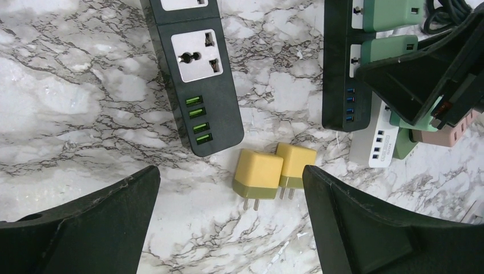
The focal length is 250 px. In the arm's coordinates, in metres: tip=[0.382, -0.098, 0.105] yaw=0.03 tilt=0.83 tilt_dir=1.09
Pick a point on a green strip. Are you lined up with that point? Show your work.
Green strip: at (249, 192)
Going straight down, the gripper lands at: (200, 152)
Offset right in the picture ≈ 0.050 m
Offset up in the picture ≈ -0.046 m
Picture right, in the arm's axes = (cos(yaw), sin(yaw)) = (cos(0.03), sin(0.03)) = (1.000, 0.030)
Picture up, in the arm's axes = (-sin(yaw), cos(yaw)) = (-0.030, 1.000)
Move = offset right × picture right + offset up × picture up = 0.050 × (1.000, 0.030) + (-0.046) × (-0.030, 1.000) = (0.051, -0.044) m
New position = tip + move = (0.382, -0.098) + (0.051, -0.044) = (0.433, -0.142) m
Distance to move = √(0.051² + (-0.044)²) = 0.067 m
Lined up (within 0.02 m)? 0.067 ≥ 0.02, so no
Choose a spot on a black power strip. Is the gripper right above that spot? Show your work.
Black power strip: at (347, 93)
Going straight down, the gripper lands at: (200, 152)
Offset right in the picture ≈ 0.167 m
Offset up in the picture ≈ 0.048 m
Picture right, in the arm's axes = (cos(yaw), sin(yaw)) = (cos(0.03), sin(0.03)) = (1.000, 0.030)
Picture up, in the arm's axes = (-sin(yaw), cos(yaw)) = (-0.030, 1.000)
Move = offset right × picture right + offset up × picture up = 0.167 × (1.000, 0.030) + 0.048 × (-0.030, 1.000) = (0.166, 0.053) m
New position = tip + move = (0.382, -0.098) + (0.166, 0.053) = (0.548, -0.045) m
Distance to move = √(0.166² + 0.053²) = 0.174 m
Lined up (within 0.02 m)? 0.174 ≥ 0.02, so no
